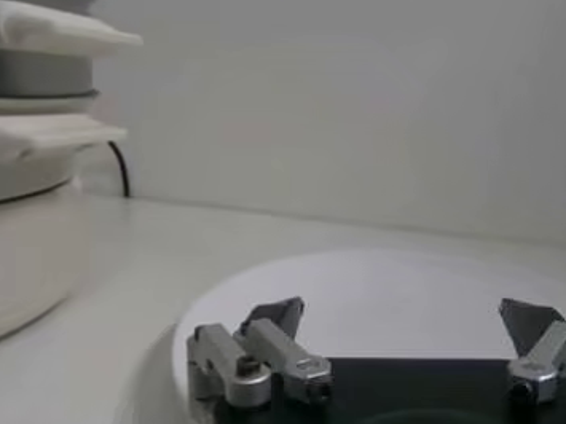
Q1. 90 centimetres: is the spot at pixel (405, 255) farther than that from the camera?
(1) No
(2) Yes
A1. 1

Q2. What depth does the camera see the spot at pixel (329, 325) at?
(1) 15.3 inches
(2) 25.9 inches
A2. 1

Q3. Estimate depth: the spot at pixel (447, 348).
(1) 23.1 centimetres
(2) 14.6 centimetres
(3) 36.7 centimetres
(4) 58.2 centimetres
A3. 3

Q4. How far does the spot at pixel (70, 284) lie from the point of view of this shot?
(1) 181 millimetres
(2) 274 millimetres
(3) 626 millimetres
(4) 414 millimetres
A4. 4

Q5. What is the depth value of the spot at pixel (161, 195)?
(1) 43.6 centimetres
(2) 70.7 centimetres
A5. 2

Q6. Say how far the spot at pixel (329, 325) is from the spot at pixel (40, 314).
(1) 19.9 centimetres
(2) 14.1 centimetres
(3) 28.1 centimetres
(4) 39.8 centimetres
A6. 1

